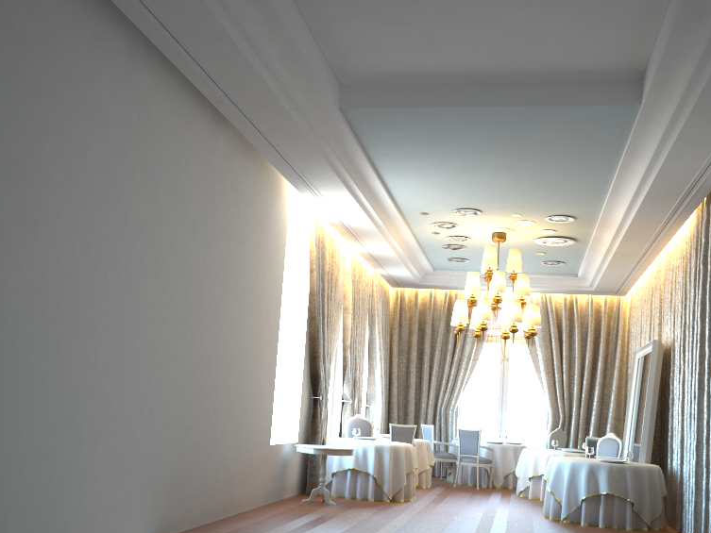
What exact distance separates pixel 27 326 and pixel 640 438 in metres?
10.1

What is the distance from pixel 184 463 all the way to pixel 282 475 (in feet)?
11.7

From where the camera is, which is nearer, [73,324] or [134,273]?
[73,324]

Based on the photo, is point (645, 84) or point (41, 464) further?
point (645, 84)

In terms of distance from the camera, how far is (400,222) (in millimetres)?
13229

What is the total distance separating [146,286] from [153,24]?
2158 mm

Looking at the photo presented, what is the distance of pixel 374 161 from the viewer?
10.3m

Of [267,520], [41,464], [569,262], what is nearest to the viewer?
[41,464]

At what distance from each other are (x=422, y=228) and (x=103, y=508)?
8.38 meters

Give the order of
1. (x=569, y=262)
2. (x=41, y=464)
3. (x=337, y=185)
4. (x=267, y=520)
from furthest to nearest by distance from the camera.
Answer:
(x=569, y=262), (x=337, y=185), (x=267, y=520), (x=41, y=464)

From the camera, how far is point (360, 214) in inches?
472

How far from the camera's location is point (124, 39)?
6.64 metres

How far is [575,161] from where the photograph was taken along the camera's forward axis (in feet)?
32.2

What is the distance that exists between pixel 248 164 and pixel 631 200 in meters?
4.75

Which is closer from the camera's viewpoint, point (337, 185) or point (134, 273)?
point (134, 273)

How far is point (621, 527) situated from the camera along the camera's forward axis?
11.0 meters

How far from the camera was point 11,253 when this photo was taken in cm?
523

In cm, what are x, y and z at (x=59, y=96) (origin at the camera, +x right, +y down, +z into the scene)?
(-203, -117, 575)

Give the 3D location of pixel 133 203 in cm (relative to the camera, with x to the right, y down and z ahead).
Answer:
(-182, -52, 686)

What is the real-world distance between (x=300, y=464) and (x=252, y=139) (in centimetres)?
549

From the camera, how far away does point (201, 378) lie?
8.40 meters

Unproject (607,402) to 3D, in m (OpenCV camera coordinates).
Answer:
(5.29, 2.86, 17.65)

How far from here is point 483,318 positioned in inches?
500
